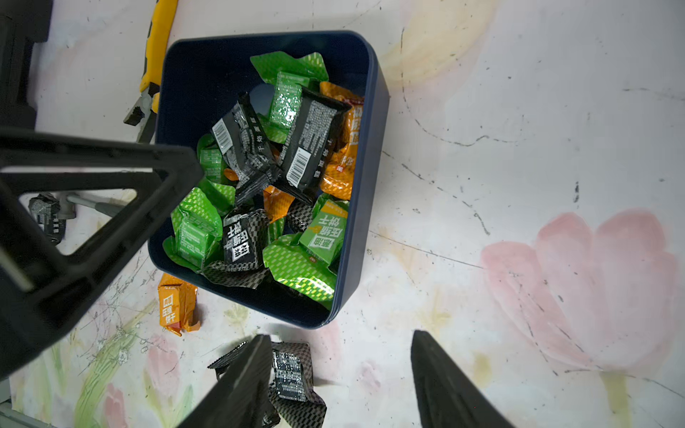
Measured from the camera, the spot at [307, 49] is 17.9 centimeters away.
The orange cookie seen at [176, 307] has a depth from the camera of 26.2 centimeters.
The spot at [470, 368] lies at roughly 18.5 centimeters from the camera.
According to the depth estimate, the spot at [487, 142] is 17.7 centimeters from the camera.
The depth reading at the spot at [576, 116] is 15.9 centimeters.
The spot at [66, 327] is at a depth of 7.6 centimeters.
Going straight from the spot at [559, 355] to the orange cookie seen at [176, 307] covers 34.4 centimeters.
